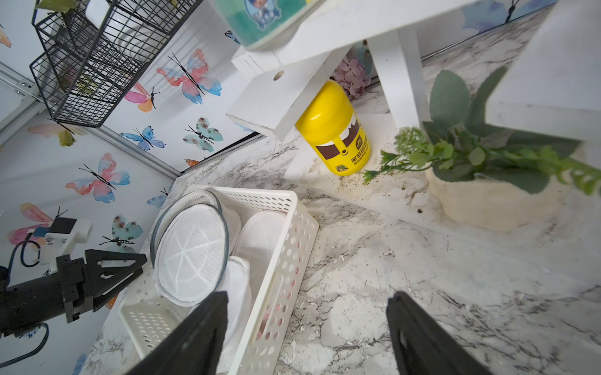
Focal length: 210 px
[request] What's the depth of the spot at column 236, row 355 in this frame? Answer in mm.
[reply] 206
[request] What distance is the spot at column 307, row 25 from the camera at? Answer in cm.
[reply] 10.4
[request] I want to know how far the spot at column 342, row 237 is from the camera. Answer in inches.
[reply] 11.6
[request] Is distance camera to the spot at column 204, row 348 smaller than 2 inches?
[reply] Nope.
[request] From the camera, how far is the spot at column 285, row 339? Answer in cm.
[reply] 27.0
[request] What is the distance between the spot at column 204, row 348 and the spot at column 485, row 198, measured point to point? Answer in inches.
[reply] 7.8
